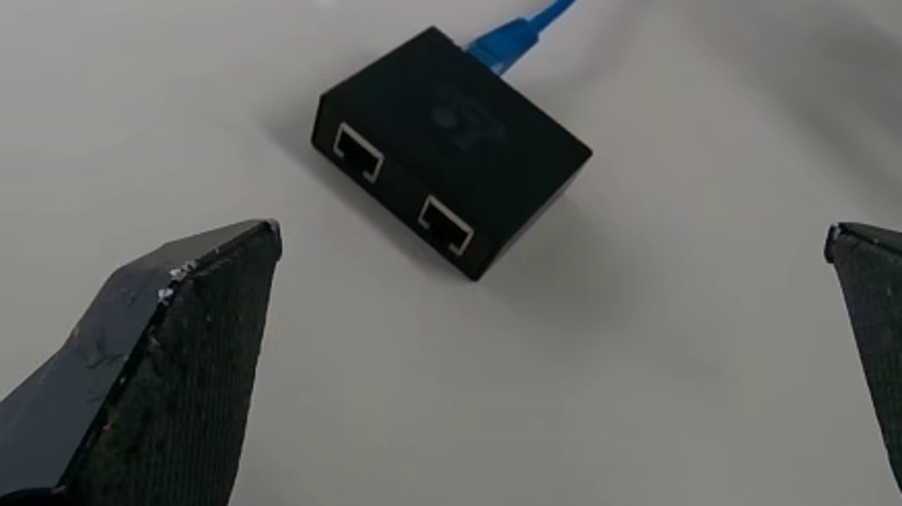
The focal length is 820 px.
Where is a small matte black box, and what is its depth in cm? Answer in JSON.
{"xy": [443, 142], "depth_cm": 17.5}
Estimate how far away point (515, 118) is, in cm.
18.7
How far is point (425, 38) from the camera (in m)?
0.193
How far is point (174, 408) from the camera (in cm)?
6.9
